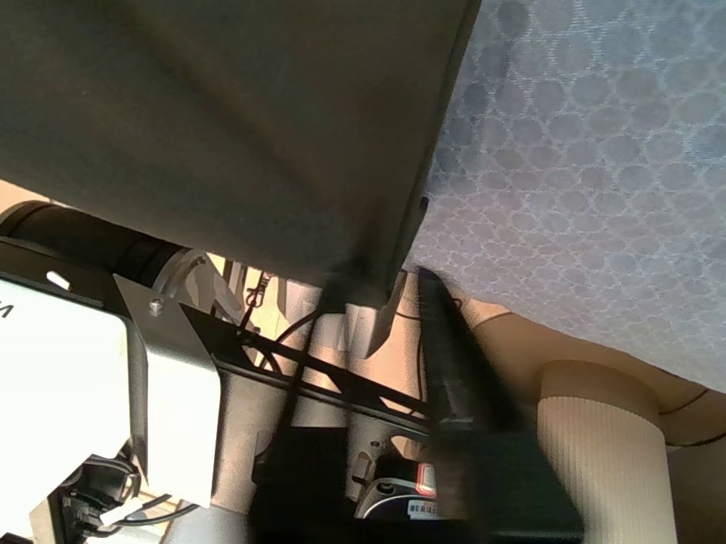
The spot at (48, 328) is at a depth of 11 inches.
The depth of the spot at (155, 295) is 13 inches.
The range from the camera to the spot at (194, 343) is 12 inches.
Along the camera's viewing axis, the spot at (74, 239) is 15 inches out.
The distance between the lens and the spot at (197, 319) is 13 inches.
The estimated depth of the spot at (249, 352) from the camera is 12 inches.
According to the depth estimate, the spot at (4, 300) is 12 inches from the camera.
